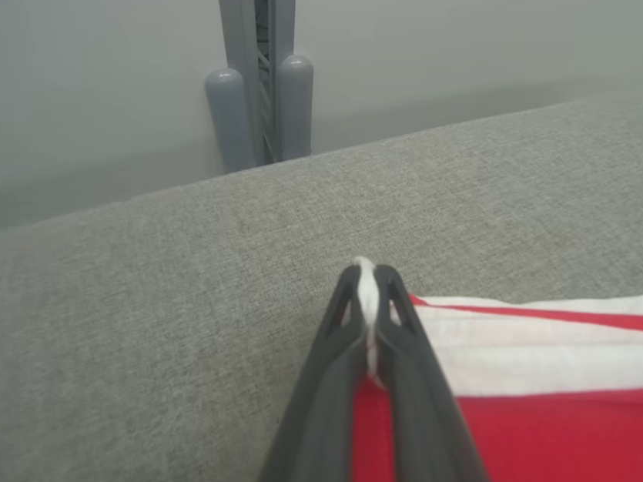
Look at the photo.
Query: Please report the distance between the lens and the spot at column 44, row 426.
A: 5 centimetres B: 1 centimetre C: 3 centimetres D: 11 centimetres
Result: D
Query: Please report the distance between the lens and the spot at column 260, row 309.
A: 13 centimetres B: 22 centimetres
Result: A
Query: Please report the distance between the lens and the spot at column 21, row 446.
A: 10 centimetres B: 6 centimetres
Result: A
